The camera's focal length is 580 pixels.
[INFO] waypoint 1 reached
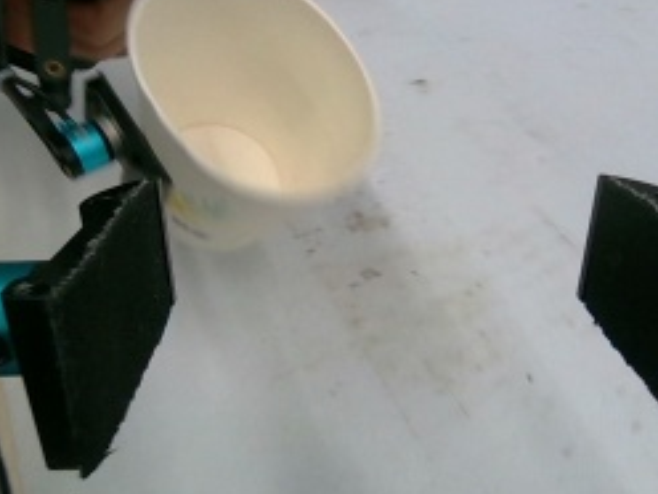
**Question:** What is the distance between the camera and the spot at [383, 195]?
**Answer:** Approximately 30.2 cm.

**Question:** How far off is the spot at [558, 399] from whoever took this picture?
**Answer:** About 23.8 cm from the camera.

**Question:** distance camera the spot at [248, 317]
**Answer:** The depth is 25.8 cm.

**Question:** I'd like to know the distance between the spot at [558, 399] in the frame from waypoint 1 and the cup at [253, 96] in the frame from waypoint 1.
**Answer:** roughly 17.4 cm

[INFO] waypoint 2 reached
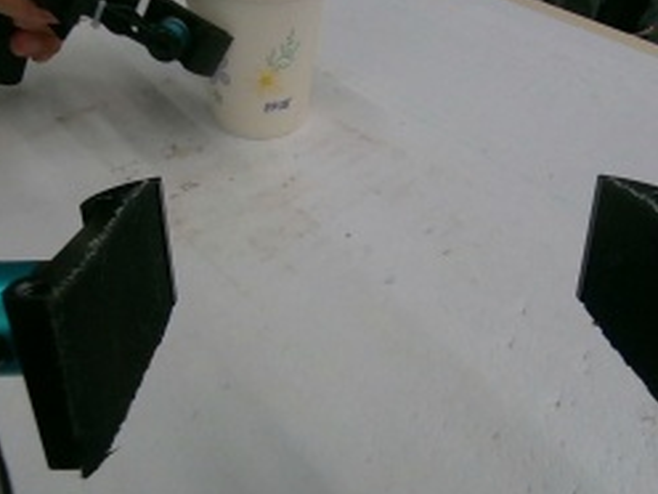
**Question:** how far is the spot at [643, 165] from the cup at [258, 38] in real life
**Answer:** Approximately 21.6 cm.

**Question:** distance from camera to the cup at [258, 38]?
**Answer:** Maybe 27.1 cm.

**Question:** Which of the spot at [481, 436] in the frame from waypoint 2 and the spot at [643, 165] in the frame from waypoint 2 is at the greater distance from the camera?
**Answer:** The spot at [643, 165] in the frame from waypoint 2 is further away.

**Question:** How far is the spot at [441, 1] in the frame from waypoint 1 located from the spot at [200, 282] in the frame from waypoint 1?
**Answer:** The distance is about 27.9 cm.

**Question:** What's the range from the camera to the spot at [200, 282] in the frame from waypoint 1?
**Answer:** Somewhere near 26.8 cm.

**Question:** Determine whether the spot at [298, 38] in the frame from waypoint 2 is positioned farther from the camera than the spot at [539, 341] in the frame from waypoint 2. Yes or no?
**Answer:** Yes.

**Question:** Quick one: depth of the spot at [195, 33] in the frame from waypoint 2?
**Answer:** That's 25.9 cm.

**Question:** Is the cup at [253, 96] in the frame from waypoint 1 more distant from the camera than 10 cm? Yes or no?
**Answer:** Yes.

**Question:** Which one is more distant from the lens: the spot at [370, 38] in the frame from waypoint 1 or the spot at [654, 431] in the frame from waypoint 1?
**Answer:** the spot at [370, 38] in the frame from waypoint 1

